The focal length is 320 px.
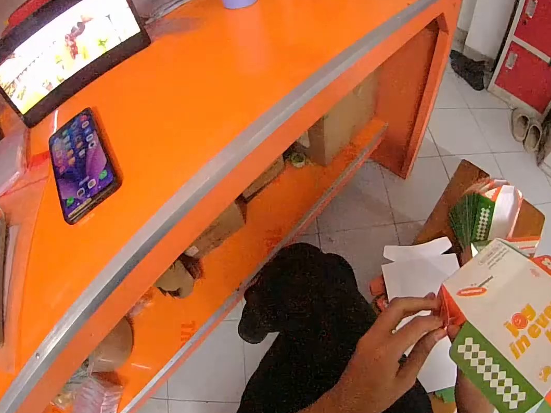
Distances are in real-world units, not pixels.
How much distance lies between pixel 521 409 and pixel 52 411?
4.217 ft

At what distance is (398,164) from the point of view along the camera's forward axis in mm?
1201

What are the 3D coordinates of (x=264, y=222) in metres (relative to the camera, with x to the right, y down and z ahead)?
(-0.035, 0.051, 1.021)

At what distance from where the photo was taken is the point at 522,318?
0.210 meters

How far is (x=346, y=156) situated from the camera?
107.1 cm

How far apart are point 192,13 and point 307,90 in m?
0.354

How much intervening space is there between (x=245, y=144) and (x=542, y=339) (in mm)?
339

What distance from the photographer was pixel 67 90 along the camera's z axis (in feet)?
1.368

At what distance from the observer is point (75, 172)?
1.045 ft

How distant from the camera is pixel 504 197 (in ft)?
1.601

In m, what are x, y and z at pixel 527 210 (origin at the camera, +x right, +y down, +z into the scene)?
(0.661, 0.002, 0.647)

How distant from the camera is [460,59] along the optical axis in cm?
159.7

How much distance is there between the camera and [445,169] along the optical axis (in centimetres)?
124.9

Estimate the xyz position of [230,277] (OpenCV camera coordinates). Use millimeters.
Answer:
(-138, 218, 963)

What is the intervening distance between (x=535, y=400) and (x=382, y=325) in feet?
0.532

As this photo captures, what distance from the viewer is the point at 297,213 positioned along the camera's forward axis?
1.021 metres
